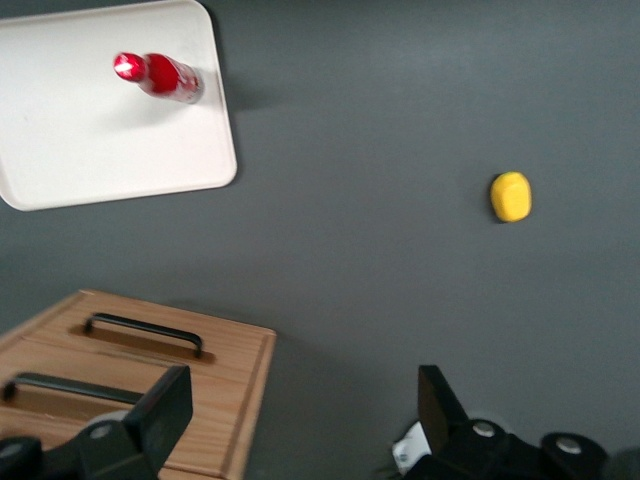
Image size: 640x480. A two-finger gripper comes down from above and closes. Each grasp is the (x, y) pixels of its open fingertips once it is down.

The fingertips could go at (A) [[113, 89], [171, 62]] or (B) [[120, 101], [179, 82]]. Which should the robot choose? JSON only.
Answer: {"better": "A", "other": "slips"}

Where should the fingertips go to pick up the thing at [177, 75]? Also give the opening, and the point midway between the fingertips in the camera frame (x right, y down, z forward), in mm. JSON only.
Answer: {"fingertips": [[147, 103], [148, 39]], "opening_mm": 67, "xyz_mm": [-195, -186, 422]}

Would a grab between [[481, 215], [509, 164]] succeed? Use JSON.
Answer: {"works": false, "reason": "slips"}

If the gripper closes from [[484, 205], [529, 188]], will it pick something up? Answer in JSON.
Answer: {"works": true}

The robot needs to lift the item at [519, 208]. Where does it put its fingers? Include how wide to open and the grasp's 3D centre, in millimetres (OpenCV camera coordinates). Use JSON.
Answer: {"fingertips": [[493, 220], [521, 170]], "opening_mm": 89, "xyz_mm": [292, -71, 613]}

